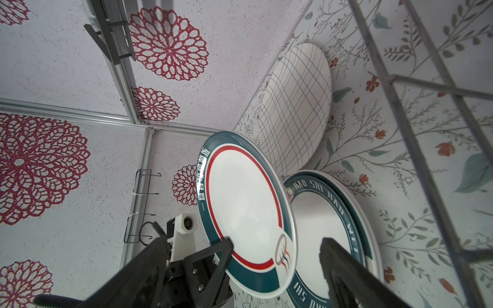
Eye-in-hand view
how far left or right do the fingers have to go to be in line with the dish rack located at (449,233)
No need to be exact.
Right 18cm
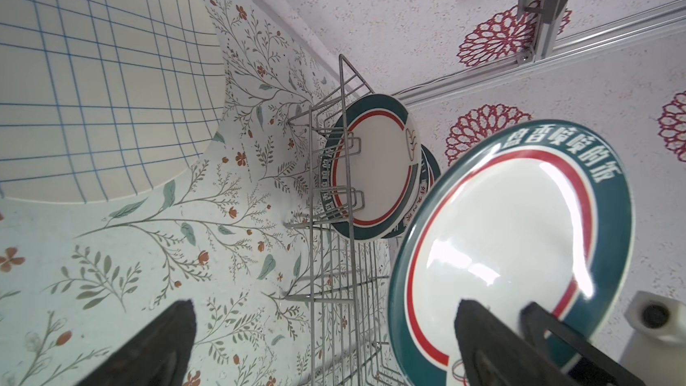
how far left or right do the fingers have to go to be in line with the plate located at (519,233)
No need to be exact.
Right 14cm
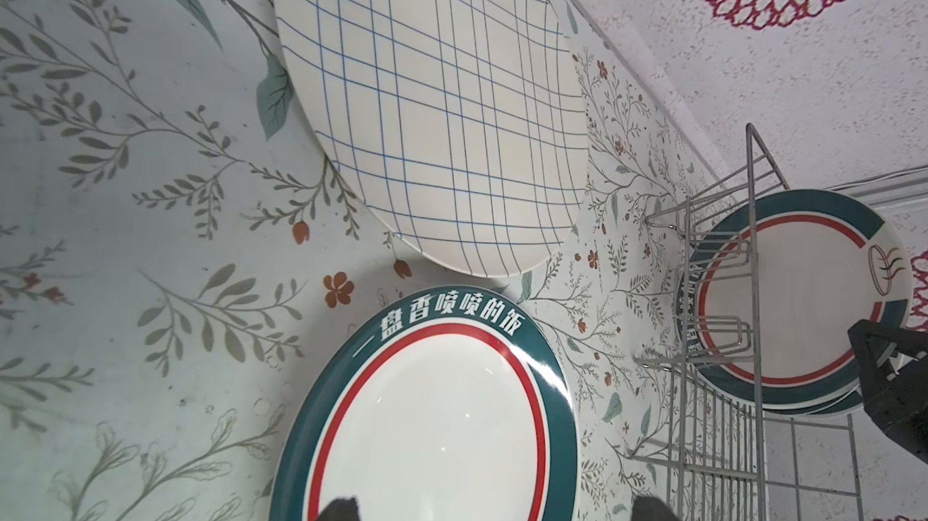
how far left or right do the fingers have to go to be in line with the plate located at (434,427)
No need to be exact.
Left 4cm
